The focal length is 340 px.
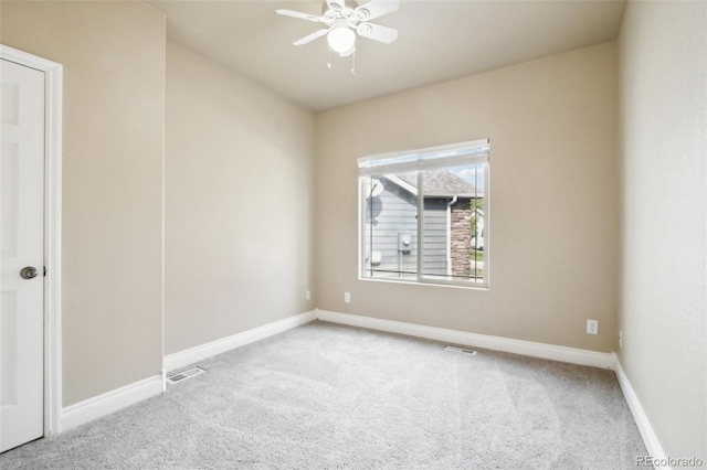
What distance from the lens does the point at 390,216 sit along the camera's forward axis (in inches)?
165

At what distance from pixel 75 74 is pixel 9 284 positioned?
126 cm

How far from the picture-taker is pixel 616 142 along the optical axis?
2.81 m

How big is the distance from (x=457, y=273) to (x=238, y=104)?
289cm

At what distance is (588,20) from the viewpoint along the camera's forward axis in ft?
8.37

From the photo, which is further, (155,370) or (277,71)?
(277,71)

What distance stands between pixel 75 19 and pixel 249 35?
1.14 m

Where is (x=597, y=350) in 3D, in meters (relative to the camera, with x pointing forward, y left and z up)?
(2.92, -2.08, -0.99)

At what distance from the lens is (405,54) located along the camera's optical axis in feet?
9.97

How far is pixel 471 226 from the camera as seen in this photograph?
3623 millimetres

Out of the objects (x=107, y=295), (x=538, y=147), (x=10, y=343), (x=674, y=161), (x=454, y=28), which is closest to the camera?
(x=674, y=161)

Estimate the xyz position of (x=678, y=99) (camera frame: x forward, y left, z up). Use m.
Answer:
(1.46, -1.39, 0.58)

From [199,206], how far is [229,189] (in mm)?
378

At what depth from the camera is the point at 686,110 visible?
1.37 m

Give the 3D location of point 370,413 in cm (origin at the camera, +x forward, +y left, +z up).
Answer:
(219, -11, -114)

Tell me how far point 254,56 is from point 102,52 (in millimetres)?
1252

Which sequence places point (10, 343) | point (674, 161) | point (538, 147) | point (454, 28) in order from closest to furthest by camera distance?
point (674, 161) < point (10, 343) < point (454, 28) < point (538, 147)

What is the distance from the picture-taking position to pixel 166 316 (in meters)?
2.82

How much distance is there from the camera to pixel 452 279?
371 centimetres

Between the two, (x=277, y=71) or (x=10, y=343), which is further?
(x=277, y=71)

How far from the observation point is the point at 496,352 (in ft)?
10.7

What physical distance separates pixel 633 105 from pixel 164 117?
10.8ft

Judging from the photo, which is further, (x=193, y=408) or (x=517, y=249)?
(x=517, y=249)
